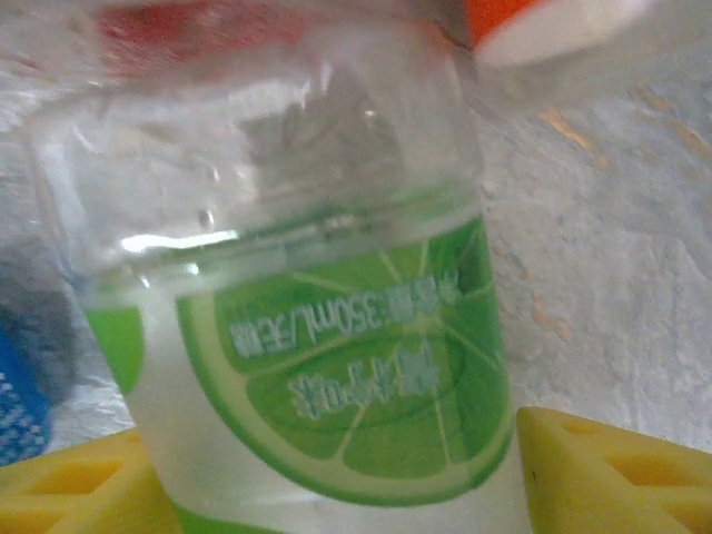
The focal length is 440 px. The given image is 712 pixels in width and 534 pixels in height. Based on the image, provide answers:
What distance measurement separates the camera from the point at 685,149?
97 millimetres

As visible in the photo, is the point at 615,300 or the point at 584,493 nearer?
the point at 584,493

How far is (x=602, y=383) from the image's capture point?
0.113m

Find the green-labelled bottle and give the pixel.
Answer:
[335, 389]

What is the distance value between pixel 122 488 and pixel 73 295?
6.7 cm

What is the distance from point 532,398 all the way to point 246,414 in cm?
8.7

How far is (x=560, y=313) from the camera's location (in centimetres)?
10.8

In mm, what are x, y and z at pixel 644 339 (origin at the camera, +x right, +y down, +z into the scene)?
(73, 18, 110)

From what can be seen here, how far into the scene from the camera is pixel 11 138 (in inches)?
3.93

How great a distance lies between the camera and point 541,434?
8.1 cm

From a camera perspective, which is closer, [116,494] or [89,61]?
[116,494]

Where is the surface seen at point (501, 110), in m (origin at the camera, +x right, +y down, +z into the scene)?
(0.032, -0.035, 0.095)

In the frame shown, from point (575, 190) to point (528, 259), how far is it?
0.74 inches

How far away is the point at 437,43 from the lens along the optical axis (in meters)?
0.092

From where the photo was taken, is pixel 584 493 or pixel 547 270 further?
pixel 547 270

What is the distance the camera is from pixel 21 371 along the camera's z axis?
0.361 feet

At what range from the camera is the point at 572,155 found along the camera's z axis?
0.098 m

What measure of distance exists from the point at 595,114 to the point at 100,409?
14.6 centimetres
